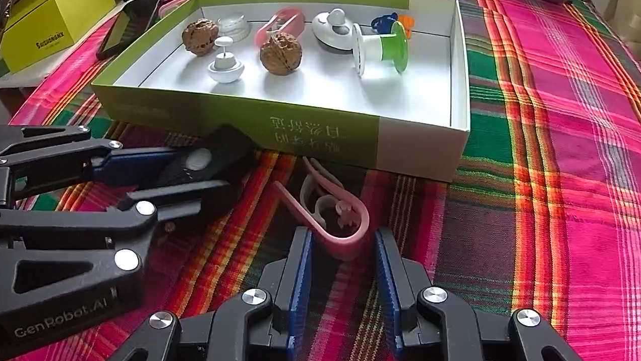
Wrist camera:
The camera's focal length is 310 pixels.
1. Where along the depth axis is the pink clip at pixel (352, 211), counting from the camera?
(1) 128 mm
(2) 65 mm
(1)
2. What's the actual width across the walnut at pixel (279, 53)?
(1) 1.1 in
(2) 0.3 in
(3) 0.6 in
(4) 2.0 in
(1)
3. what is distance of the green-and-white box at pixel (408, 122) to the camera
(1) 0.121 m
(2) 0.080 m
(1)
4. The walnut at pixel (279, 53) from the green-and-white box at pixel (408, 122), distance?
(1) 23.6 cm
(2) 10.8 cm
(2)
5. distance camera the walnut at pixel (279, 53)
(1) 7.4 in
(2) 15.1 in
(1)
